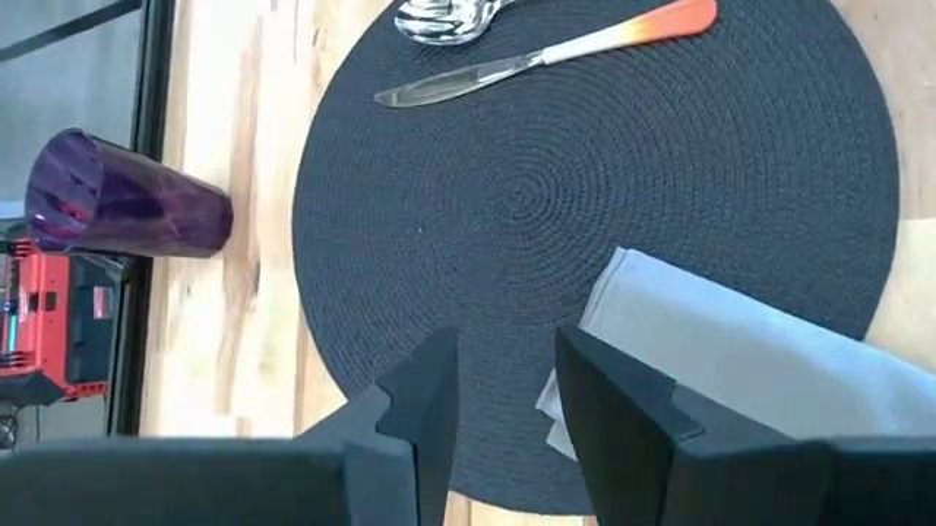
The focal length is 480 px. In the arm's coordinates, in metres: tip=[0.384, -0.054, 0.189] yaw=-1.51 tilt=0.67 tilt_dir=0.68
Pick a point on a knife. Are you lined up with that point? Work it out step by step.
Knife: pixel (427, 94)
Going straight down, the gripper lands at: (623, 352)
Error right in the image ≈ -0.125 m
Error up in the image ≈ 0.187 m
Image right, in the arm's axes = (cos(yaw), sin(yaw)) = (cos(-1.51), sin(-1.51)) = (0.061, -0.998)
Image up, in the arm's axes = (-sin(yaw), cos(yaw)) = (0.998, 0.061)
Move = error right · image right + error up · image up = -0.125 · (0.061, -0.998) + 0.187 · (0.998, 0.061) = (0.179, 0.136) m
Goal = tip + move = (0.384, -0.054) + (0.179, 0.136) = (0.563, 0.082) m
Length of the move = √(0.179² + 0.136²) = 0.225 m
Lined up (within 0.02 m)? 0.225 ≥ 0.02, so no
